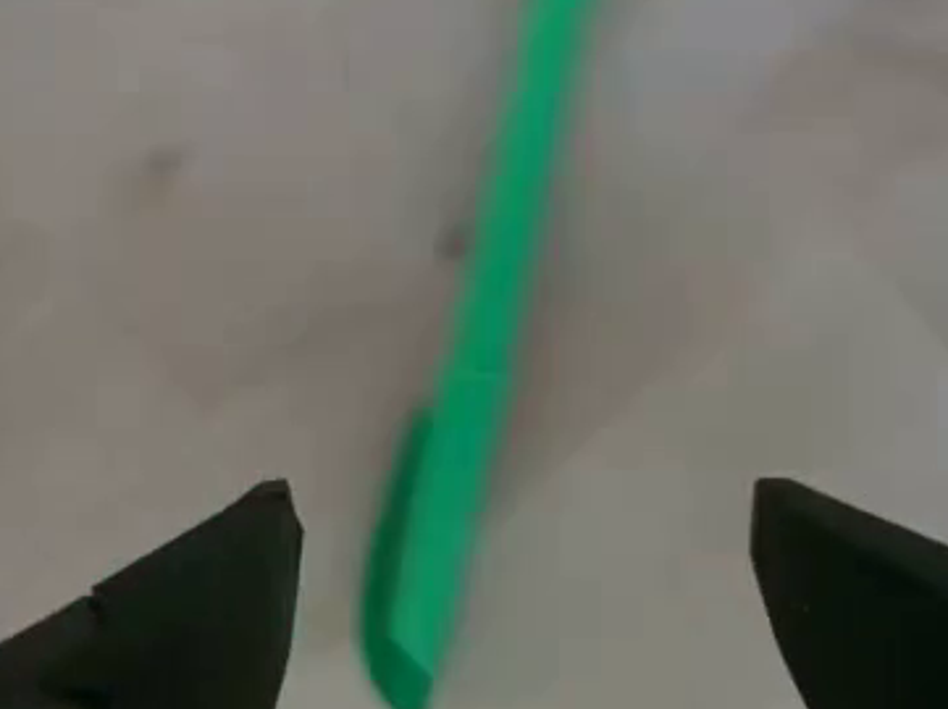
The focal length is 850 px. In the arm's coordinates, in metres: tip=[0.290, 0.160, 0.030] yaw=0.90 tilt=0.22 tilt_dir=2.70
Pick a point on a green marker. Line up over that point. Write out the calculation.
Green marker: pixel (487, 358)
Where the gripper would land: (509, 435)
Gap right in the picture ≈ -0.005 m
Gap up in the picture ≈ 0.014 m
Picture right, in the arm's axes = (cos(yaw), sin(yaw)) = (cos(0.90), sin(0.90)) = (0.622, 0.783)
Picture up, in the arm's axes = (-sin(yaw), cos(yaw)) = (-0.783, 0.622)
Move = gap right × picture right + gap up × picture up = -0.005 × (0.622, 0.783) + 0.014 × (-0.783, 0.622) = (-0.014, 0.005) m
Target = tip + move = (0.290, 0.160) + (-0.014, 0.005) = (0.276, 0.165) m
Distance to move = √((-0.014)² + 0.005²) = 0.015 m
Lined up to begin with (within 0.02 m)? 0.015 < 0.02, so yes
